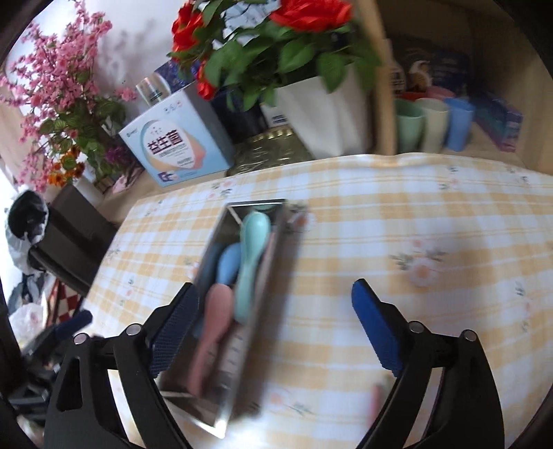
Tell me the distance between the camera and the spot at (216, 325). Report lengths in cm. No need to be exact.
About 23 cm.
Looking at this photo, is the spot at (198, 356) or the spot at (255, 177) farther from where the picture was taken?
The spot at (255, 177).
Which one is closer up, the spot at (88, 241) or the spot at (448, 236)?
The spot at (448, 236), it seems.
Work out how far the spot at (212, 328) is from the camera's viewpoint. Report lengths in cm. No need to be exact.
The camera is 22 cm from the spot at (212, 328).
